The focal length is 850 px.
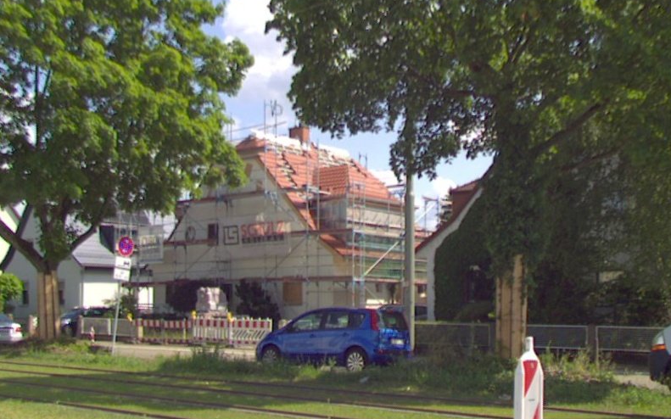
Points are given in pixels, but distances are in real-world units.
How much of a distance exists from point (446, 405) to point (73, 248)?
1815 cm

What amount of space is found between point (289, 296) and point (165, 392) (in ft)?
77.6

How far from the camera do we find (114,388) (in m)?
15.9

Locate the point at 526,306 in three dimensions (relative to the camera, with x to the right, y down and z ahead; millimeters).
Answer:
(3712, 1856, 16547)

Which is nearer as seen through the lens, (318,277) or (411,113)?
(411,113)

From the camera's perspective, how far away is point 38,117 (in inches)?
1071

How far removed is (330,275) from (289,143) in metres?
9.99

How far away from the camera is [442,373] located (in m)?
15.6

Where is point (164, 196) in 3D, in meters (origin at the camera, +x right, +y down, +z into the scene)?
(-6.07, -0.43, 30.10)

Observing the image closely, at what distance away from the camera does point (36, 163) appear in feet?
78.4

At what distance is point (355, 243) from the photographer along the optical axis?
38.9m

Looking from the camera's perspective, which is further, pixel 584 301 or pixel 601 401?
pixel 584 301

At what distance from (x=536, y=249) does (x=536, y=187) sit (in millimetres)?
1191

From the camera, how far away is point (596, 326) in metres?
25.3

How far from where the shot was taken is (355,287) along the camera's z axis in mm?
38224

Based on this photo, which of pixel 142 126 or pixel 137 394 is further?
pixel 142 126

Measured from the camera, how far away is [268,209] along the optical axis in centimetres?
4004

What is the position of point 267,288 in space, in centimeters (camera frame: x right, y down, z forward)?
(-319, 361, 3941)

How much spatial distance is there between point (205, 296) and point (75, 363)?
14078 millimetres

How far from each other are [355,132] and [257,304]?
19.5 m

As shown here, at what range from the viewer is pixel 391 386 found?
15817 millimetres

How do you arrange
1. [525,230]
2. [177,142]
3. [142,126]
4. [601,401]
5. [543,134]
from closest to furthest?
[601,401]
[525,230]
[543,134]
[177,142]
[142,126]

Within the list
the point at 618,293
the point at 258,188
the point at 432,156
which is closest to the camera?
the point at 432,156
